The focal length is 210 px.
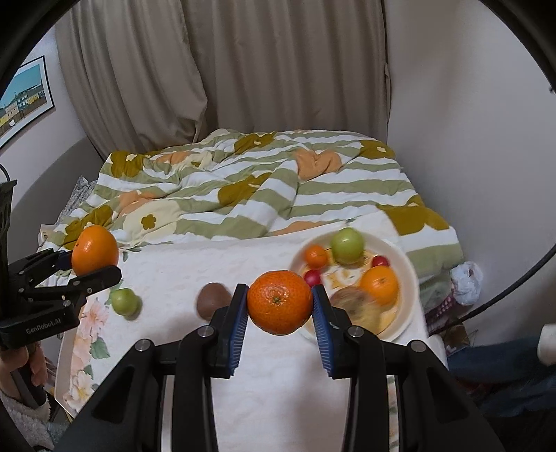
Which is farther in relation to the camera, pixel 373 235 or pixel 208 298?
pixel 373 235

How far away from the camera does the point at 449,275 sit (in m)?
0.531

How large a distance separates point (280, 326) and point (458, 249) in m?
0.589

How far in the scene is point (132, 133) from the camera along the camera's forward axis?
111.3 cm

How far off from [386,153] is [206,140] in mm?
1023

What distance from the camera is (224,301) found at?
0.933 ft

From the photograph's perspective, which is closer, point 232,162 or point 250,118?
point 232,162

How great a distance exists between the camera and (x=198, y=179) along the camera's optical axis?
2.829 ft

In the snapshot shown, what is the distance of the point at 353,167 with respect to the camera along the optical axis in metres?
0.837

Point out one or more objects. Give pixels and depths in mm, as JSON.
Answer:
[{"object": "smaller mandarin", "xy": [280, 301], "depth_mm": 100}, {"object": "striped floral quilt", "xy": [243, 188], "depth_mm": 764}, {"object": "white fruit plate", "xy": [410, 275], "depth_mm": 275}, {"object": "small green apple", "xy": [124, 301], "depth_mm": 281}, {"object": "brown kiwi", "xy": [210, 298], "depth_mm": 281}]

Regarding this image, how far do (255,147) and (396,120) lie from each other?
0.839m

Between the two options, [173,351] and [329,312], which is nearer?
[173,351]

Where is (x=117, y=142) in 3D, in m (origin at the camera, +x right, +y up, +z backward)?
(-1.200, 0.707, -1.138)

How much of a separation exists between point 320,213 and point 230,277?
419 millimetres

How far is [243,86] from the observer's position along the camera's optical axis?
3.513ft

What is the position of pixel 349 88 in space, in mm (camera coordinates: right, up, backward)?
(444, 939, -1054)

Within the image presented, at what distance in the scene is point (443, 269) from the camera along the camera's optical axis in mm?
450

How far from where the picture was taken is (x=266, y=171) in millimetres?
858
